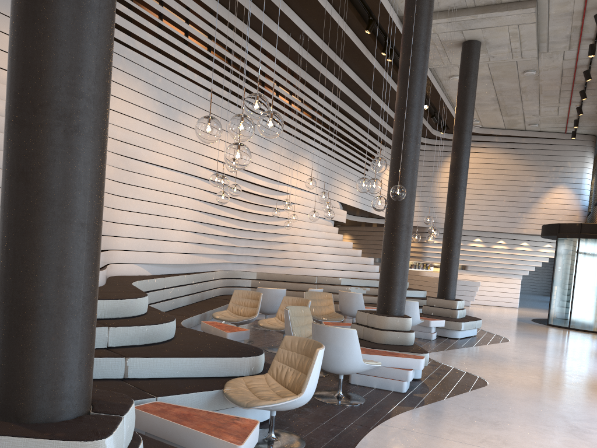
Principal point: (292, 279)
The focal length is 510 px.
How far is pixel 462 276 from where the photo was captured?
764 inches

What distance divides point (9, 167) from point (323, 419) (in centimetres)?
335

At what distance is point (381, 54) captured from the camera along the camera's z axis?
449 inches

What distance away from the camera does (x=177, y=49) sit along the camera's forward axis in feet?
25.5

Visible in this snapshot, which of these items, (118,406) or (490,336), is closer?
(118,406)

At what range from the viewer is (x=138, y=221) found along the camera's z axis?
724cm

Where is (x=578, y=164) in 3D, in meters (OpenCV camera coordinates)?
(9.61, -3.85, 17.26)

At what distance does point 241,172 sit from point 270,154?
3.61 feet

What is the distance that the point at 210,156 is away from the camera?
861cm

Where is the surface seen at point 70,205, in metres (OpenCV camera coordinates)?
(-0.84, -0.28, 1.94)

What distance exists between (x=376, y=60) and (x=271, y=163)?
3.75 meters

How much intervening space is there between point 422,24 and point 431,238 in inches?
159

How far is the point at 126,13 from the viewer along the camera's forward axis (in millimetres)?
6685

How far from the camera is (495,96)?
14.2 m

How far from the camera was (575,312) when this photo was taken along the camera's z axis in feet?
43.8

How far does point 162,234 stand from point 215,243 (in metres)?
2.00

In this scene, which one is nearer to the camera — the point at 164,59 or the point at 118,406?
the point at 118,406

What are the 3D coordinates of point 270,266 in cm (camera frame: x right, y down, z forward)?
(-51, -29, 1164)

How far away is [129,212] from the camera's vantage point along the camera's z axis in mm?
7069

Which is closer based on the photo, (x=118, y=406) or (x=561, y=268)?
(x=118, y=406)

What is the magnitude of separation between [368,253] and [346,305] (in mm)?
11952

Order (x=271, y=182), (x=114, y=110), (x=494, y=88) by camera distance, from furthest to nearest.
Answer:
1. (x=494, y=88)
2. (x=271, y=182)
3. (x=114, y=110)

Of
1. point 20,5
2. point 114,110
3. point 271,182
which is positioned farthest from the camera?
point 271,182
